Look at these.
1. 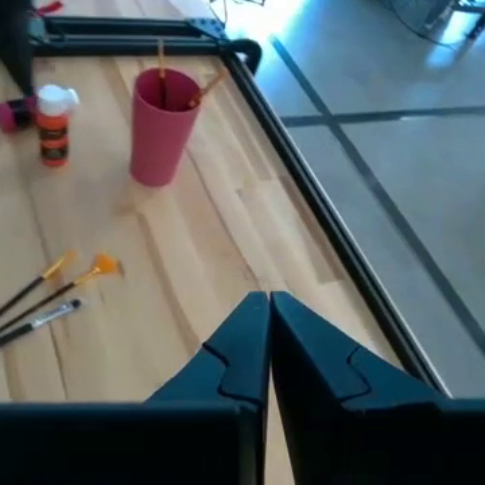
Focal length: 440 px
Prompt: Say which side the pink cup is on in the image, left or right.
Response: Left

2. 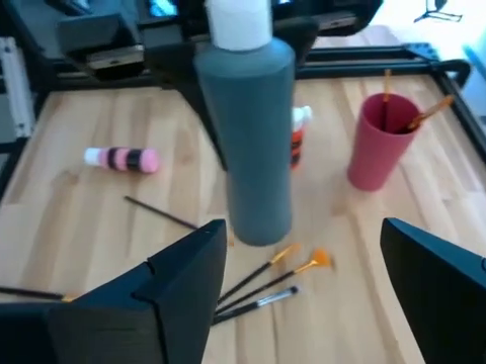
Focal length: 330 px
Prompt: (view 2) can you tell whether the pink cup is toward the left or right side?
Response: Right

